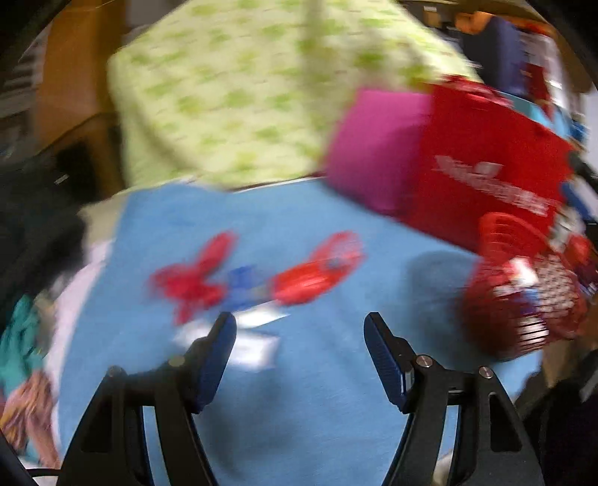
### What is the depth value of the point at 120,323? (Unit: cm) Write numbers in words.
thirty-one centimetres

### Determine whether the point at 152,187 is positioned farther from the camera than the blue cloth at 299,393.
yes

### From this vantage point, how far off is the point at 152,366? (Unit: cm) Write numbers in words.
twenty-six centimetres

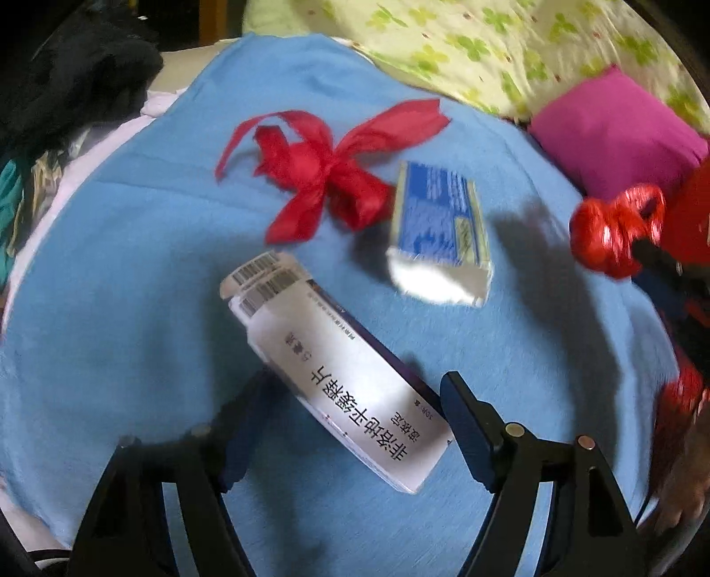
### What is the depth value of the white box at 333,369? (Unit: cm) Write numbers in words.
ten centimetres

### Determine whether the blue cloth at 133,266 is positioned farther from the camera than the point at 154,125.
no

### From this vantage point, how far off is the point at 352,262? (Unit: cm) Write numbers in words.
seventeen centimetres

